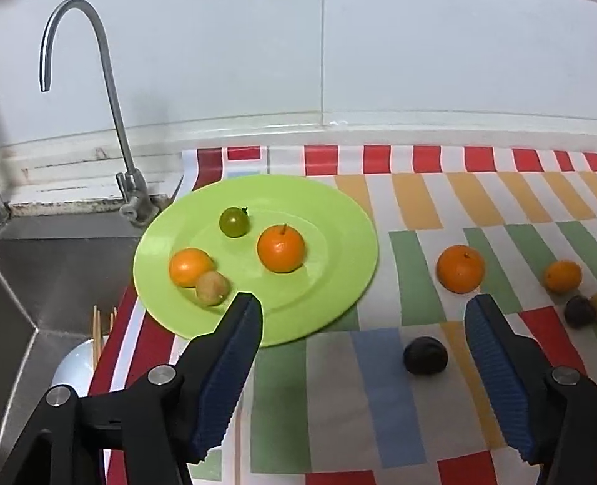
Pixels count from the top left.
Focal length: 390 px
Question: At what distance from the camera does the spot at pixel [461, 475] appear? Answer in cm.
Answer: approximately 18.9 cm

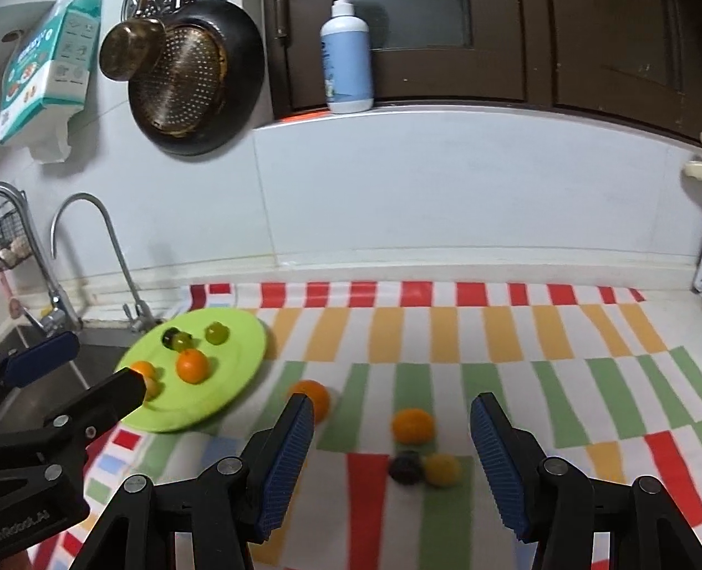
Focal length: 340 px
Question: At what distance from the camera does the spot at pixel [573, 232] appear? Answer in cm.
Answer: approximately 40.5 cm

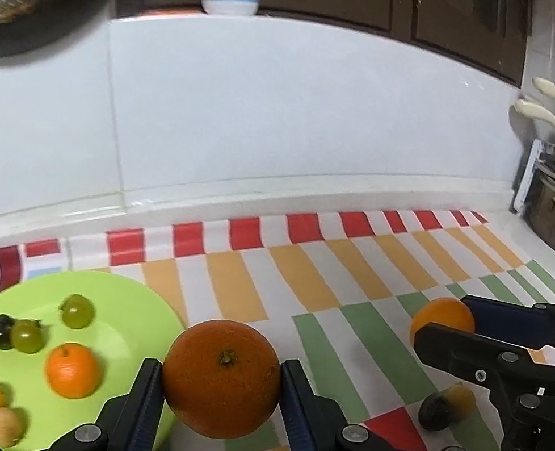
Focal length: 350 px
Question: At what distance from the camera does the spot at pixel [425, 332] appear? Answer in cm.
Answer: approximately 14.0 cm

